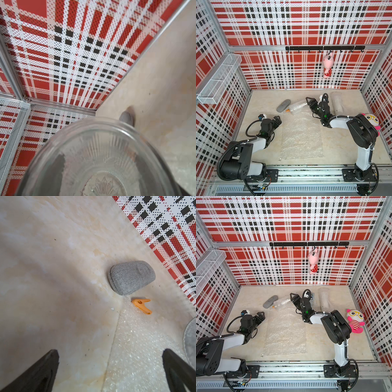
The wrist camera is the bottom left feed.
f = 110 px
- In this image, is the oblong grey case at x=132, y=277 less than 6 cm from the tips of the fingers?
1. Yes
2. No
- 2
